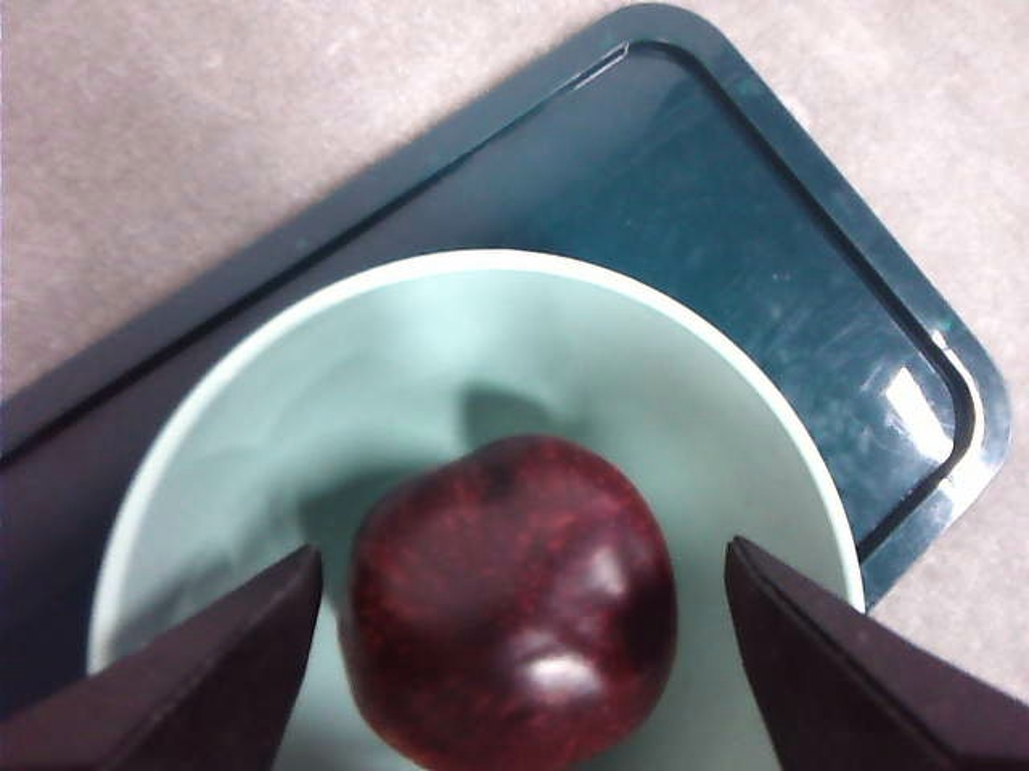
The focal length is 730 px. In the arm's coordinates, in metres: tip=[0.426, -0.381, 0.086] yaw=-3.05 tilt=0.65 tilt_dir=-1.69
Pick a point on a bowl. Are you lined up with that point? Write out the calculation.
Bowl: at (420, 360)
Where the gripper would land if lowered straight down: (532, 561)
Gap right in the image ≈ -0.019 m
Gap up in the image ≈ 0.042 m
Image right, in the arm's axes = (cos(yaw), sin(yaw)) = (cos(-3.05), sin(-3.05)) = (-0.996, -0.091)
Image up, in the arm's axes = (-sin(yaw), cos(yaw)) = (0.091, -0.996)
Move = gap right · image right + gap up · image up = -0.019 · (-0.996, -0.091) + 0.042 · (0.091, -0.996) = (0.023, -0.040) m
Target = tip + move = (0.426, -0.381) + (0.023, -0.040) = (0.449, -0.421) m
Distance to move = √(0.023² + (-0.040)²) = 0.046 m
Lined up (within 0.02 m)? 0.046 ≥ 0.02, so no
